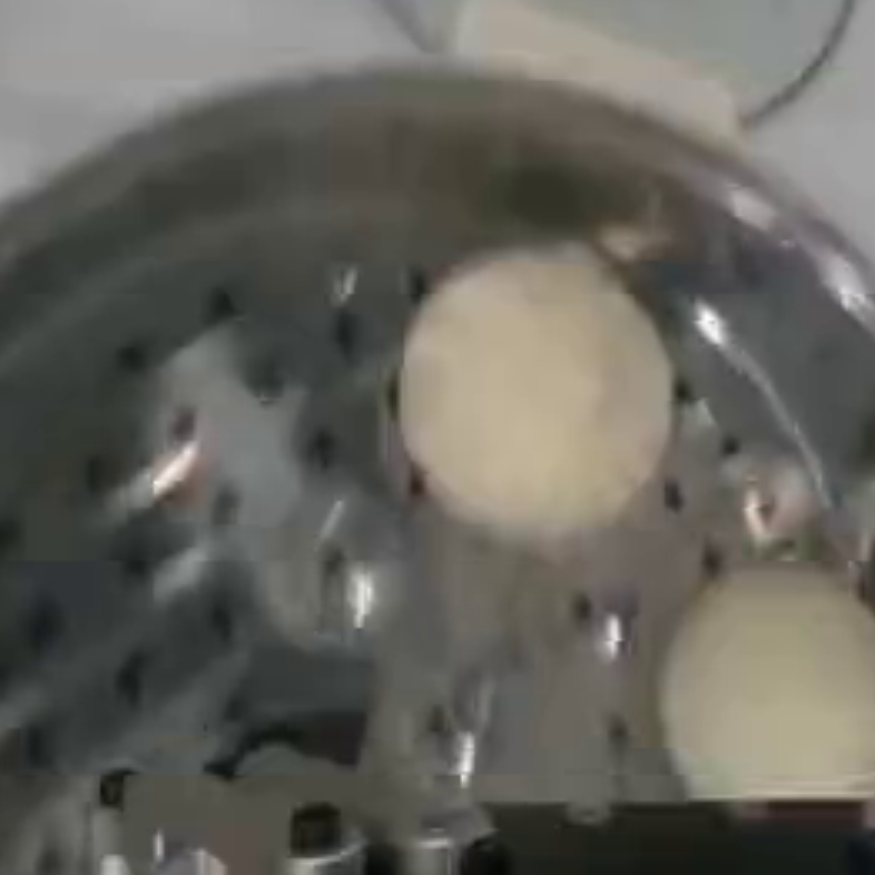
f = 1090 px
The back baozi measures 7.1 cm across.
